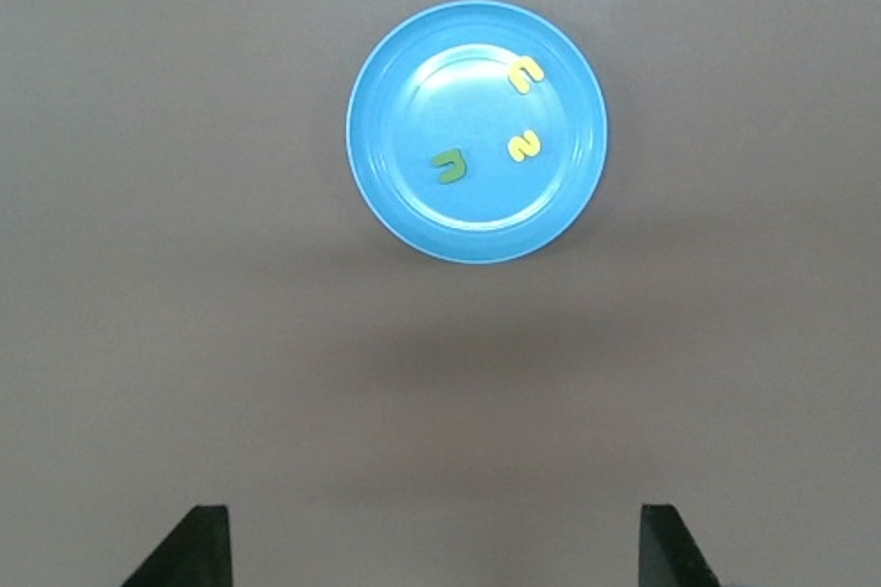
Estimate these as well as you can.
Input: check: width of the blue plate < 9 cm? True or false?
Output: false
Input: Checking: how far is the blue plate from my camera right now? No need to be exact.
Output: 54 cm
